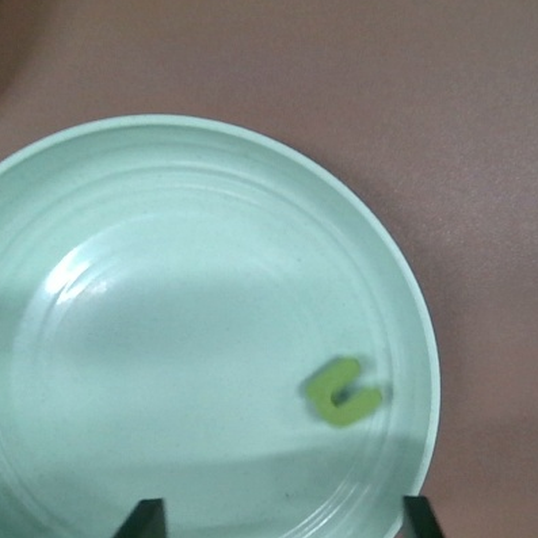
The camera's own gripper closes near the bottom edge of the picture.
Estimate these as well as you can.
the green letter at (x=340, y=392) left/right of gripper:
Right.
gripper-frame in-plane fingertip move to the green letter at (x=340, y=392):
2.0 centimetres to the right, 2.7 centimetres up.
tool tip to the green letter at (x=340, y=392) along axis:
4.8 centimetres.
